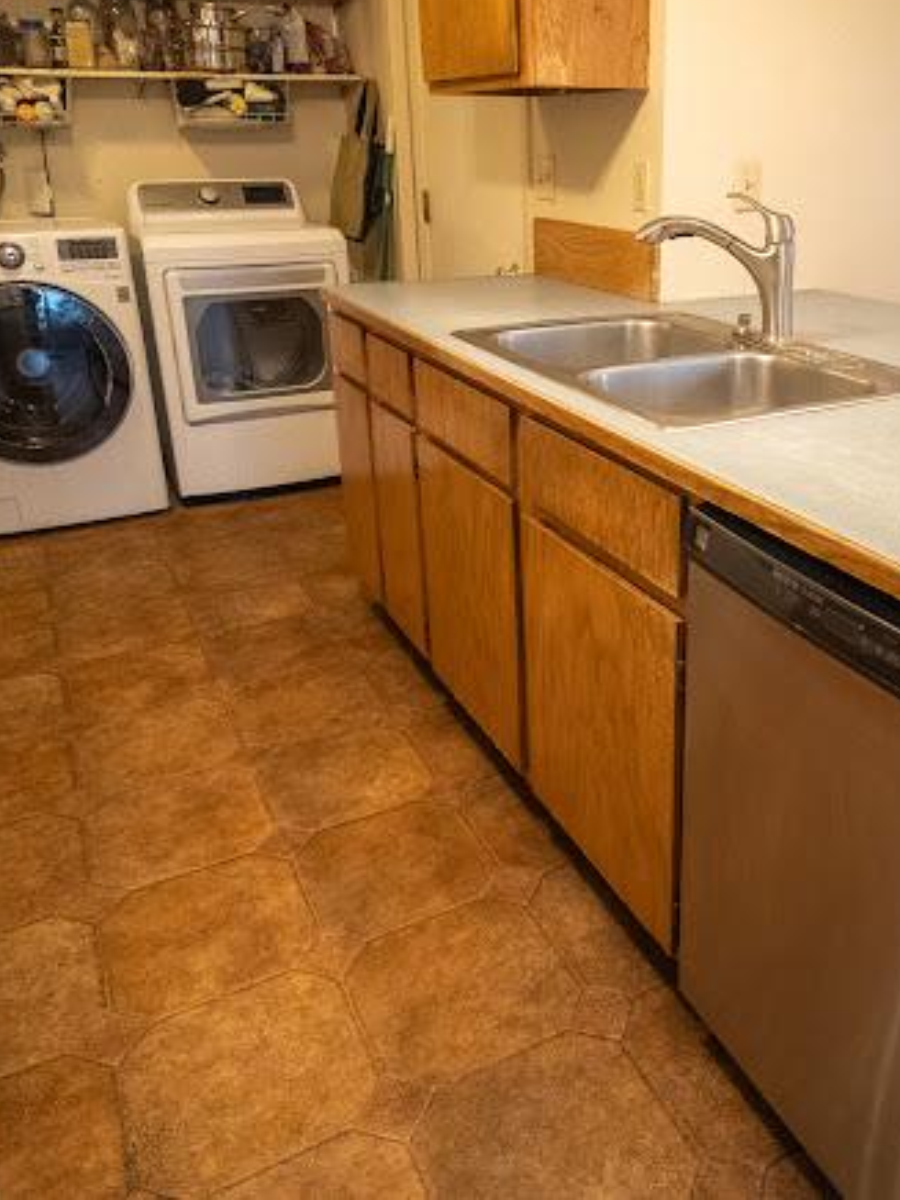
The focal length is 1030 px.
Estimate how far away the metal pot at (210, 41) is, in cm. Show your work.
Edges: (213, 1), (213, 73)
Physical span ≈ 25.2 cm
Span in pixels = 73 − 1 = 72 px
Depth = focal length × physical span / span in pixels = 1030 × 25.2 / 72 = 360.5 cm
